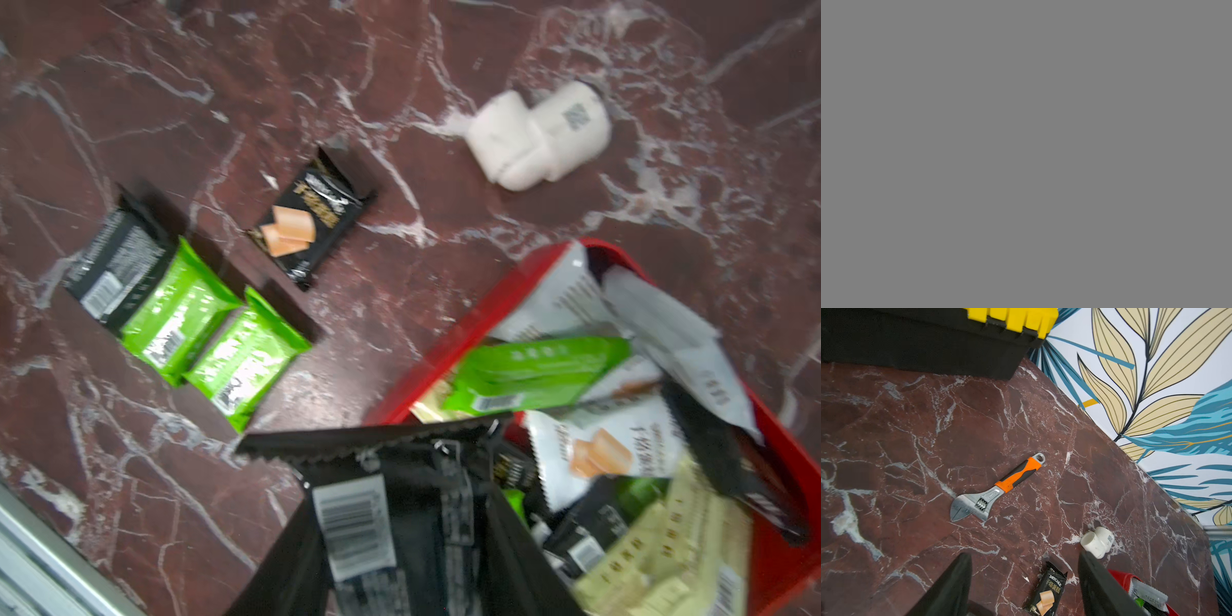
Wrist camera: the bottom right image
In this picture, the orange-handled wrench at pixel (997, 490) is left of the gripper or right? Left.
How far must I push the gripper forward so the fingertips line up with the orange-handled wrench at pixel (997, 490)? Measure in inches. 6.8 in.
